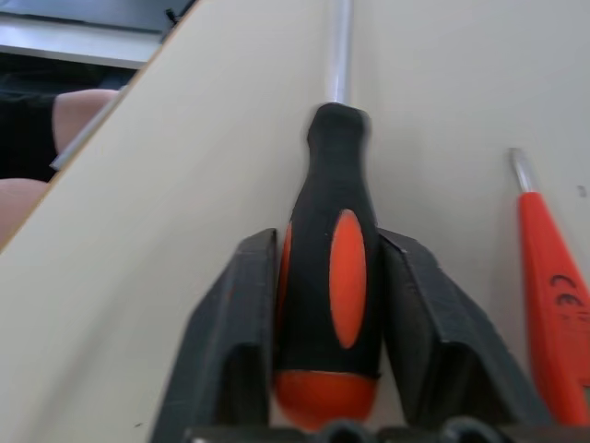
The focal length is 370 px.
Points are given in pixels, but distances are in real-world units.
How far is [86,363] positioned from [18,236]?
5.3 centimetres

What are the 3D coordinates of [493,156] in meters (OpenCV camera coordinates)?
(0.064, -0.021, 0.117)

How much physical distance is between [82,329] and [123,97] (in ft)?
0.332

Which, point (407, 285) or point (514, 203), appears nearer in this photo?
point (407, 285)

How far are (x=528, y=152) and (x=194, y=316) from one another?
0.113 m

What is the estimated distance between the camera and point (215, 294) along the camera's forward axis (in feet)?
0.223

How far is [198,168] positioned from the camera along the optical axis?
0.408 ft

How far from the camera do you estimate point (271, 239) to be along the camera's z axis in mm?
85

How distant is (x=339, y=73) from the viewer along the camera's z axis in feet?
0.452

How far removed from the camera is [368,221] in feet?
0.277

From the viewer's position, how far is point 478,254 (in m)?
0.100

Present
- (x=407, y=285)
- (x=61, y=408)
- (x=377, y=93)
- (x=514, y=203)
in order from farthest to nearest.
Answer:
(x=377, y=93)
(x=514, y=203)
(x=61, y=408)
(x=407, y=285)

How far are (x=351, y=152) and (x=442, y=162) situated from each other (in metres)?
0.037

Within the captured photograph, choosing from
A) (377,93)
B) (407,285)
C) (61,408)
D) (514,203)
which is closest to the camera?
(407,285)

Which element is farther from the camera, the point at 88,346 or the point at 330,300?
the point at 88,346

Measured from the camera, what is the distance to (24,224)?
12.0 centimetres

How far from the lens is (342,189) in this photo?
0.089 m

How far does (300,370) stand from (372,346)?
1.6 centimetres

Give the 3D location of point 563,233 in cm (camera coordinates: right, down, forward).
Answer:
(7.4, 0.3, 10.0)

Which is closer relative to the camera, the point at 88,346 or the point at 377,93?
the point at 88,346

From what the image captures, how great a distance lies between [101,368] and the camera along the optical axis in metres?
0.093

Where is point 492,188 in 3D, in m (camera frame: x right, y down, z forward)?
(0.060, -0.010, 0.110)

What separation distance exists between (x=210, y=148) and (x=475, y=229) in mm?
90
